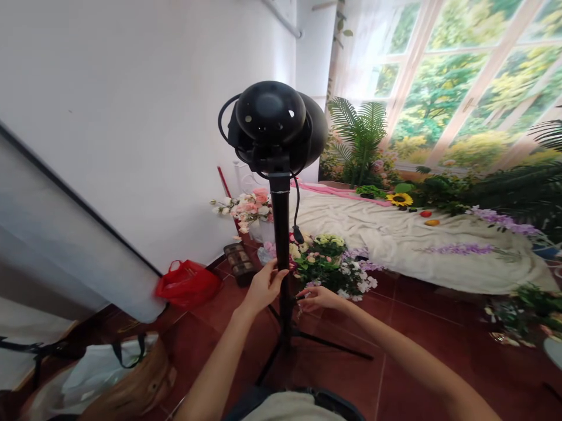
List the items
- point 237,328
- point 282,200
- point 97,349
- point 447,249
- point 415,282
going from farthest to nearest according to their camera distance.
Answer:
point 415,282
point 447,249
point 97,349
point 237,328
point 282,200

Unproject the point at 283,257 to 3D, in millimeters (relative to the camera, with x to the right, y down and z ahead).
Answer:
(6, 118, 352)

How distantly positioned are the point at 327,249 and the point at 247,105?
1.262 meters

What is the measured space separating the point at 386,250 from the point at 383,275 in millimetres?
397

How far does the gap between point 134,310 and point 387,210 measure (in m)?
2.171

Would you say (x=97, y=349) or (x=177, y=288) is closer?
(x=97, y=349)

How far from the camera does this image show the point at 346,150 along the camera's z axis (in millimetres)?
1993

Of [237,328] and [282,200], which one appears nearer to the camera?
[282,200]

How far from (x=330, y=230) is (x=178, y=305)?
1.287 meters

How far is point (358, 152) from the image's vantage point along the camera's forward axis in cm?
201.7

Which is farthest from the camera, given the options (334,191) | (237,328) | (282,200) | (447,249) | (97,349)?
(334,191)

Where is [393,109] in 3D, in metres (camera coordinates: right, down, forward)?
(1.070, -1.266, 1.760)

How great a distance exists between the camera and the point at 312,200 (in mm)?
1948

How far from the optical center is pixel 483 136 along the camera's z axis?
1569mm

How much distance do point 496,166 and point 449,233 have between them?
47.45 inches

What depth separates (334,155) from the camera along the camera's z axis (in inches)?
88.17

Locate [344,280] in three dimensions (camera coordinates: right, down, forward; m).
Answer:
(0.405, 0.588, 1.170)

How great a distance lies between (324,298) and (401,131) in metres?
2.239

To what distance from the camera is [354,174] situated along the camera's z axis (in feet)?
7.240

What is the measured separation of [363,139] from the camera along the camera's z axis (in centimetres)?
190.7

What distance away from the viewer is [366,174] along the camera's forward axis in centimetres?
236.4

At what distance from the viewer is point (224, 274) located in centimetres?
155.6

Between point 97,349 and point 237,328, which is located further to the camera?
point 97,349
